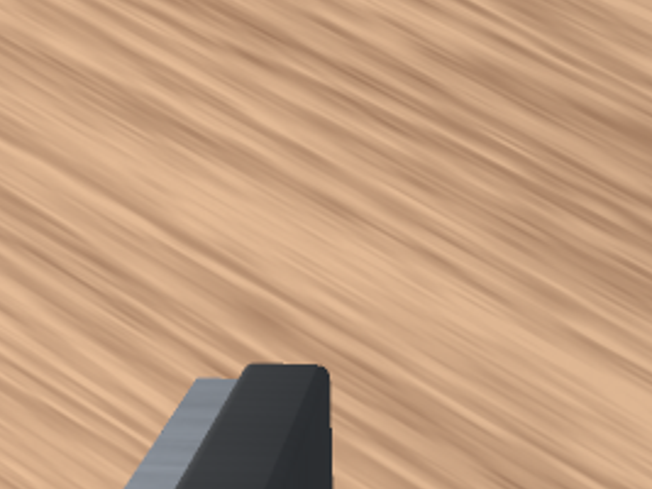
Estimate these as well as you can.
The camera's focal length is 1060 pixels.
1. how far away is the spot at pixel (30, 336) from the camera in this shot
Tell me briefly.
Roughly 18.7 cm.
2. Could you tell me how far apart the spot at pixel (645, 45) and the spot at pixel (269, 143) really are? Tell me briefly.
About 6.9 cm.
3. Now find how far the spot at pixel (194, 86) is from the spot at pixel (30, 336). Tell me briefly.
That's roughly 5.1 cm.
4. In this picture, how far from the camera is the spot at pixel (282, 143)? Tell me briefly.
That's 18.9 cm.
5. Estimate the camera's range to the spot at pixel (645, 45). Tell me briefly.
That's 18.2 cm.
